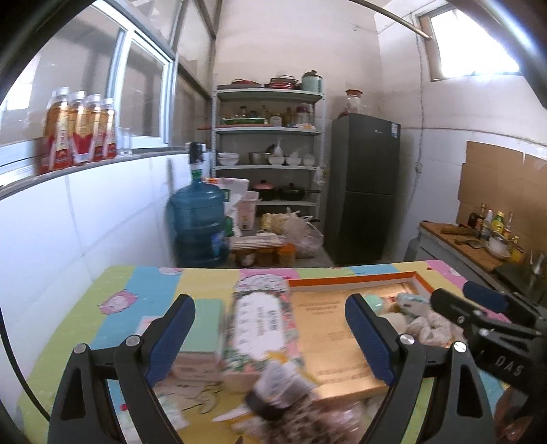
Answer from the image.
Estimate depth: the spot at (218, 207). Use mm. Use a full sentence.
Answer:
The camera is separated from the spot at (218, 207) by 954 millimeters.
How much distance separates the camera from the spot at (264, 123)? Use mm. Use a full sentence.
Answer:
The camera sees the spot at (264, 123) at a depth of 1701 millimeters.
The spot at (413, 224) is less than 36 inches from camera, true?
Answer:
nope
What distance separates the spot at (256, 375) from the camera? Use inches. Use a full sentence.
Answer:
From where the picture was taken, the spot at (256, 375) is about 6.9 inches away.
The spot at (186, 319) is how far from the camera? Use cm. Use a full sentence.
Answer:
The spot at (186, 319) sits 9.9 centimeters from the camera.
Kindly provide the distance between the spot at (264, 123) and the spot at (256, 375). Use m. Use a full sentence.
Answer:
The distance from the spot at (264, 123) to the spot at (256, 375) is 1.930 meters.
